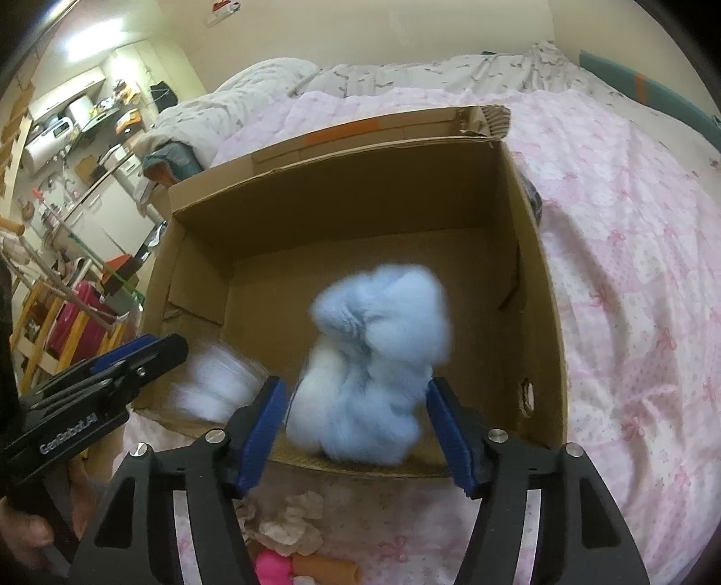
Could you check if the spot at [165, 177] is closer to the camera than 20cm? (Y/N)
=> N
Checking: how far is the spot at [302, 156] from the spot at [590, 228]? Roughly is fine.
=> Somewhere around 36cm.
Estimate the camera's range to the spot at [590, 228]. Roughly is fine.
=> The depth is 21cm.
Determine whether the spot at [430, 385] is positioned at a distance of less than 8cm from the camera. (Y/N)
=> N
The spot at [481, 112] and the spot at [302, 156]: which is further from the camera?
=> The spot at [302, 156] is further away.
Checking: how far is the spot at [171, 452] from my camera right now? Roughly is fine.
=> I'd estimate 6cm.
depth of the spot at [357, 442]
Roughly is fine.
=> About 11cm.
